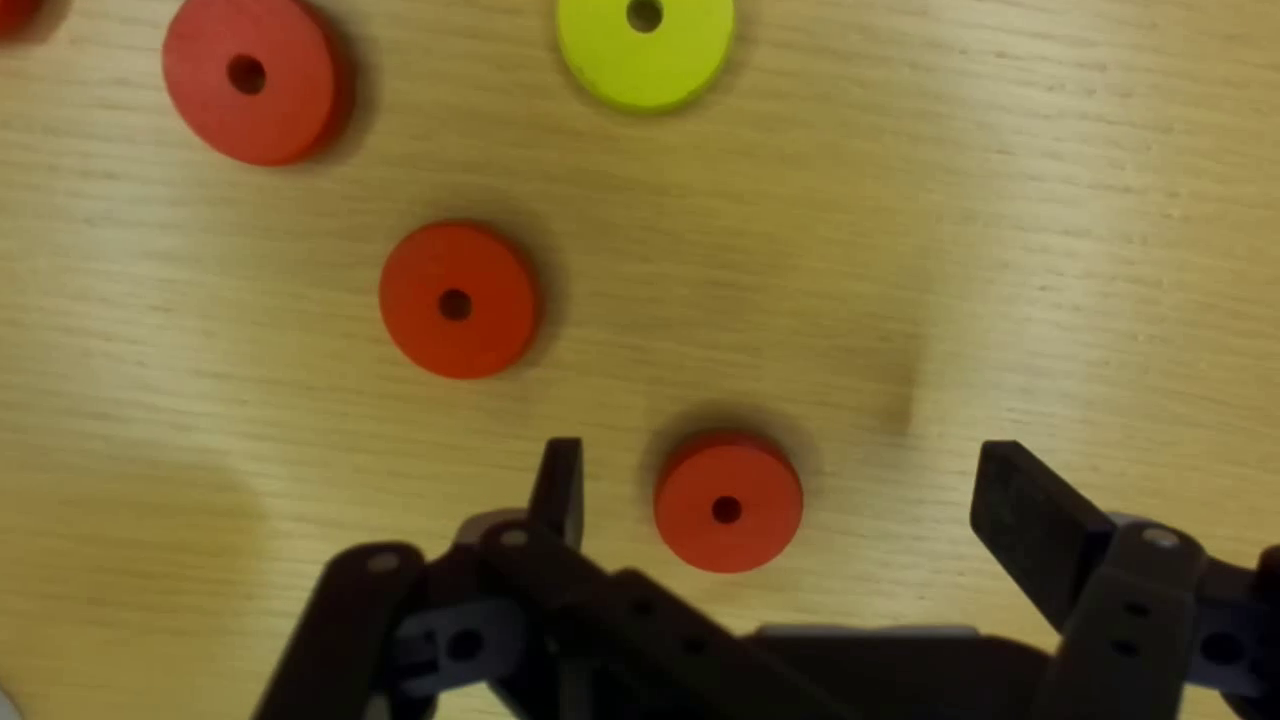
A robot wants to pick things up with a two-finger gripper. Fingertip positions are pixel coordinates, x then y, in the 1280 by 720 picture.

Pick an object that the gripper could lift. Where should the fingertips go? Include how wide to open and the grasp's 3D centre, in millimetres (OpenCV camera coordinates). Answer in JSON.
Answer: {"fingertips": [[614, 515], [842, 473]], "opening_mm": 59, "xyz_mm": [21, 33, 187]}

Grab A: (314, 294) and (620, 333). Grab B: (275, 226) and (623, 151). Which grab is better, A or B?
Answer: A

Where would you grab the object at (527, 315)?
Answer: [[378, 196], [551, 387]]

